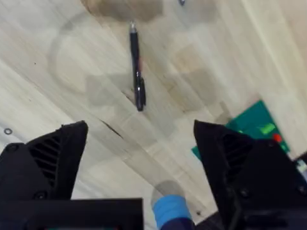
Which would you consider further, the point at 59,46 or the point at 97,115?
the point at 97,115

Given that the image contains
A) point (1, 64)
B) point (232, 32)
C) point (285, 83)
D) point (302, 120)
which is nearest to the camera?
point (1, 64)

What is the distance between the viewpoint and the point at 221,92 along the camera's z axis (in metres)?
0.417

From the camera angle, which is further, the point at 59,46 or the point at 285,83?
the point at 285,83

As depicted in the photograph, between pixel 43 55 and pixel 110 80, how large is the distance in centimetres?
10.3

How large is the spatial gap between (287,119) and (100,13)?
0.403m

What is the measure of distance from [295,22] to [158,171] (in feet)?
1.154

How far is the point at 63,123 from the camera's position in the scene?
1.233 ft

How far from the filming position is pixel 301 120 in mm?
490

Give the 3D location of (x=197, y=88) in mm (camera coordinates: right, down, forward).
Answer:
(74, -45, 403)

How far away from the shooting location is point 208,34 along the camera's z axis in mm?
366

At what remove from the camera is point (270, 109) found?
458 millimetres

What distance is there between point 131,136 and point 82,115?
9.4 cm

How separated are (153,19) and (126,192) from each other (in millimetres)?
332

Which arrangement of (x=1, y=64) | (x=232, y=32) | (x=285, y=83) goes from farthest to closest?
(x=285, y=83) > (x=232, y=32) > (x=1, y=64)

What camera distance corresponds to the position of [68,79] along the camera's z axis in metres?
0.347

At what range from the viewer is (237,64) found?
1.313ft

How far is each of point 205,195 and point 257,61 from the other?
0.301 meters

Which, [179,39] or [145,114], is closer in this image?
[179,39]

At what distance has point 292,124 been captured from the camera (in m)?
0.488

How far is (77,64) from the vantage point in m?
0.340

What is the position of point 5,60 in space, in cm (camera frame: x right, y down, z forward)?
(-20.8, -7.6, 31.5)

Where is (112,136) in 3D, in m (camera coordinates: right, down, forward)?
(-0.072, 0.039, 0.409)
